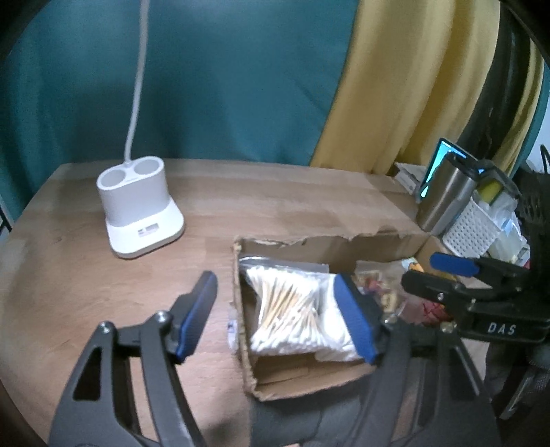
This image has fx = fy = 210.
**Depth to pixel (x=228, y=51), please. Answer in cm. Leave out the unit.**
23.7

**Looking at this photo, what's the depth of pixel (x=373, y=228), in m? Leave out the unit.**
0.328

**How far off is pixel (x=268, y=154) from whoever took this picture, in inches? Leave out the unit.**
16.1

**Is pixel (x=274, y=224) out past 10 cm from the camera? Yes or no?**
yes

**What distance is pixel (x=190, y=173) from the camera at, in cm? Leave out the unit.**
34.5

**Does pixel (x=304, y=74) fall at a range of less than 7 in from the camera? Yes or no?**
no

